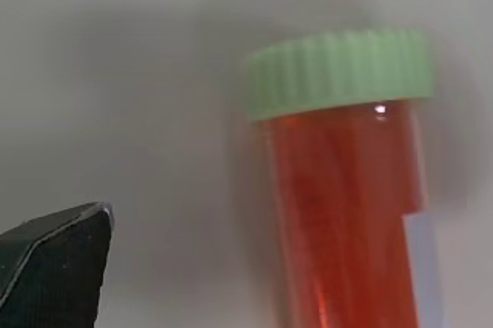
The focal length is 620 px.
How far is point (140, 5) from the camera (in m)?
0.122
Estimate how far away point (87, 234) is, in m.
0.088
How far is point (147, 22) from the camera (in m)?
0.122
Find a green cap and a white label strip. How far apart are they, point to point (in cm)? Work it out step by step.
Green cap: at (328, 70), depth ≈ 10.3 cm
White label strip: at (418, 224), depth ≈ 11.8 cm
Difference in the image plane ≈ 3.3 cm
Depth difference = 11.8 − 10.3 = 1.5 cm
Straight-line distance = √(difference in the image plane² + depth difference²) = √(3.3² + 1.5²) = 3.6 cm
